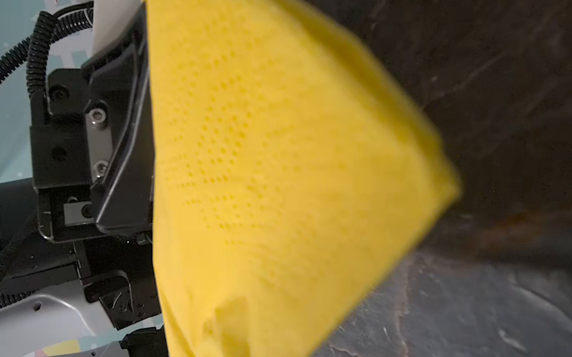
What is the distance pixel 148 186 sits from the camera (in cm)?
12.5

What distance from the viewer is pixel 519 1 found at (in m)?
0.070

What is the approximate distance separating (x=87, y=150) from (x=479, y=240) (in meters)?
0.143

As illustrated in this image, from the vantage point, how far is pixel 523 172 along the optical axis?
7.8cm

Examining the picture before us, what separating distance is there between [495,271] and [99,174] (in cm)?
13.1

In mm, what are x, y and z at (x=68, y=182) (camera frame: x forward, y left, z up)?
(146, 98, -2)

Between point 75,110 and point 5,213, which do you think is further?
point 5,213

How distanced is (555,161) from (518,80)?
0.015 metres

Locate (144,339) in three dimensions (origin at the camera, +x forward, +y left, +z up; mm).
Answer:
(403, 172, -183)

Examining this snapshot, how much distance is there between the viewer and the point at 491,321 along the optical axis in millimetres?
94

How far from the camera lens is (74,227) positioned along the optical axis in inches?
5.86

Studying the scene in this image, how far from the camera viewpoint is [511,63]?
0.074m

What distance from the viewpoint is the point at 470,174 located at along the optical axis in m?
0.088

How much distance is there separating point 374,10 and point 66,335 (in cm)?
27.5

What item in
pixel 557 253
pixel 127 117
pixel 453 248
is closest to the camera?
pixel 557 253

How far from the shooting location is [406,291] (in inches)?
4.66

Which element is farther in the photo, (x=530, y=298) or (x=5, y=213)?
(x=5, y=213)

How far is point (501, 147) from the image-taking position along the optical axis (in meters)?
0.080

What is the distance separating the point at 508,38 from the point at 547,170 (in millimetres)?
23

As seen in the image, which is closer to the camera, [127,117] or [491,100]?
[491,100]

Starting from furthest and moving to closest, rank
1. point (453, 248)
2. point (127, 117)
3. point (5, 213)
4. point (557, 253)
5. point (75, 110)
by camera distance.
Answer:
point (5, 213) → point (75, 110) → point (127, 117) → point (453, 248) → point (557, 253)

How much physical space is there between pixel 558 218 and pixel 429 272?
38 millimetres

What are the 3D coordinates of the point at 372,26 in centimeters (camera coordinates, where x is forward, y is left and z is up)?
(9.9, -2.1, 3.7)
